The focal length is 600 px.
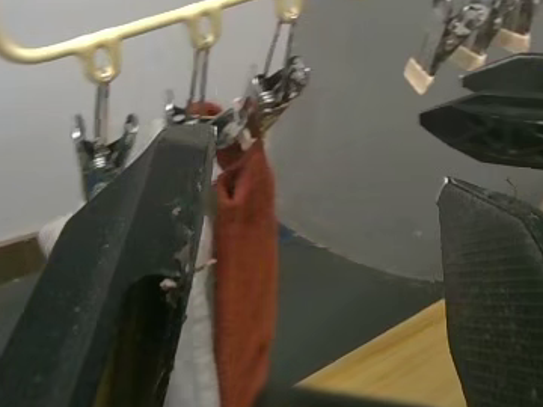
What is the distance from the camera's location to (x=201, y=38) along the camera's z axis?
0.145 m

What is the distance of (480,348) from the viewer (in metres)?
0.085

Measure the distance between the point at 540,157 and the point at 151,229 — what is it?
0.623ft

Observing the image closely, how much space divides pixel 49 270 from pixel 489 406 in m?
0.057

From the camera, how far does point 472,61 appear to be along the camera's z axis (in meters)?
0.270

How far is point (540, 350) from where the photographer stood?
0.236 feet

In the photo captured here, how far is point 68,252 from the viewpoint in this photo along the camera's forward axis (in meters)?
0.070

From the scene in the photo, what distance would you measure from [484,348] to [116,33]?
98 millimetres

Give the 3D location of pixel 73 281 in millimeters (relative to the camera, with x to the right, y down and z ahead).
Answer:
(-22, 8, 66)

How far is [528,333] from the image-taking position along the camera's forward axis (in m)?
0.074

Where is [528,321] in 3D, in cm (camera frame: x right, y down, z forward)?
(3.2, 1.5, 7.5)

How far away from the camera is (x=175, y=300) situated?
69 mm

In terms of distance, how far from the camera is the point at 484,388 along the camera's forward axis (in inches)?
3.21

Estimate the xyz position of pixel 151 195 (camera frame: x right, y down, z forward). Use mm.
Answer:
(-15, -1, 76)

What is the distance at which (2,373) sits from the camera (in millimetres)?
64
